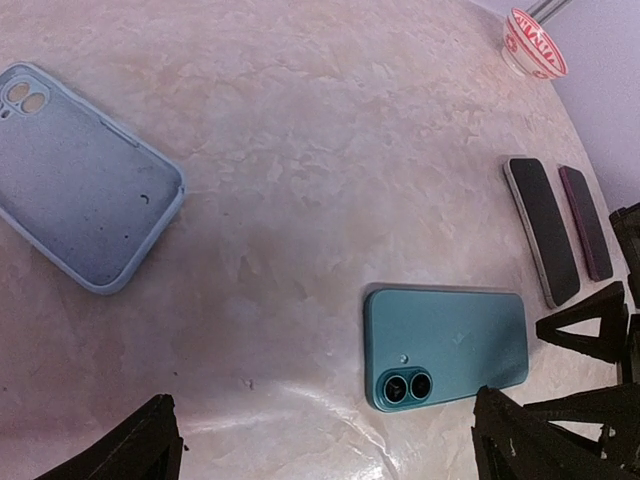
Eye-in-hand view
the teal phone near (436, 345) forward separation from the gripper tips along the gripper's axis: 9.0 centimeters
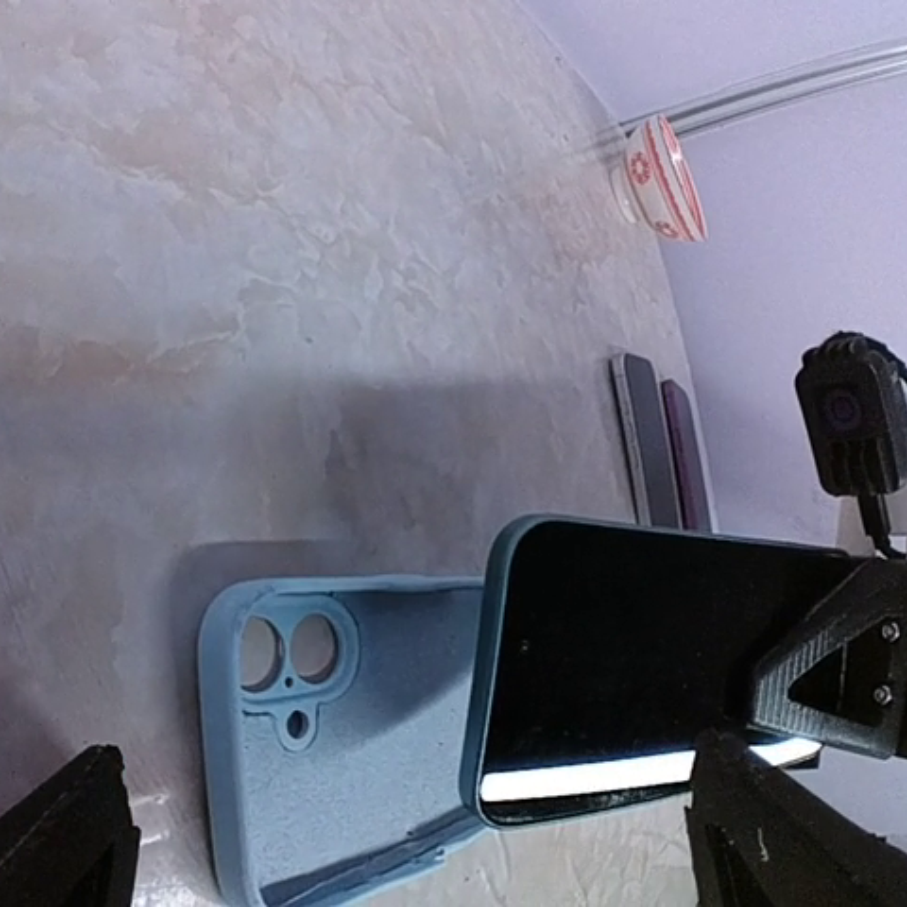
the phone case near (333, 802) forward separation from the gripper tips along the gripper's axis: 3.1 centimeters
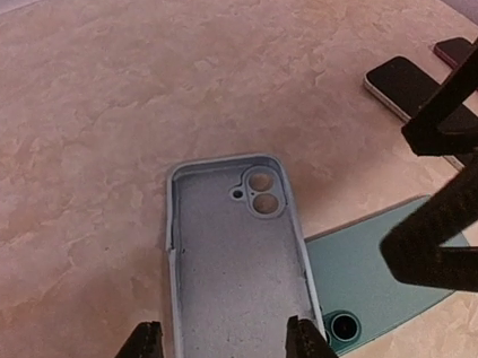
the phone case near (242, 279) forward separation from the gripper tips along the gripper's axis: 9.9 centimeters
